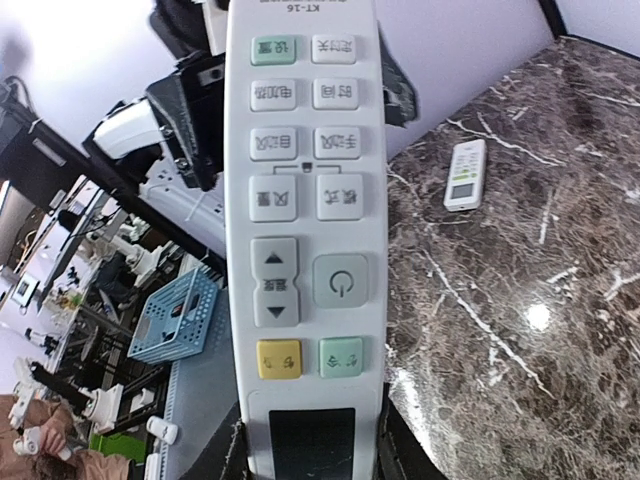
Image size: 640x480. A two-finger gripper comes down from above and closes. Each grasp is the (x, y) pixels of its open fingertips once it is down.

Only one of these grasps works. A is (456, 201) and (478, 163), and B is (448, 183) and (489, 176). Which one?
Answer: B

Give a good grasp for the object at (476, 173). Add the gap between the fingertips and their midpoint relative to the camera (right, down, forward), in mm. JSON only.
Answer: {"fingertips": [[444, 181], [493, 176]], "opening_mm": 87, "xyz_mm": [247, -97, 492]}

